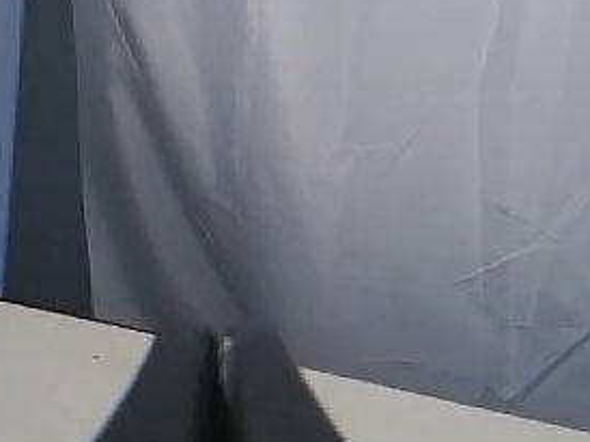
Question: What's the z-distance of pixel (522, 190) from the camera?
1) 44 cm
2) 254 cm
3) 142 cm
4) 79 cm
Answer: 4

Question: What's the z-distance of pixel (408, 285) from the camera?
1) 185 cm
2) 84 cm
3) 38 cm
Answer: 2

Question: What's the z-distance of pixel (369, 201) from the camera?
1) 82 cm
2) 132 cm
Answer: 1

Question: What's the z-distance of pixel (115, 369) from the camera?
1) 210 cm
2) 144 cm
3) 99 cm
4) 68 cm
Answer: 4

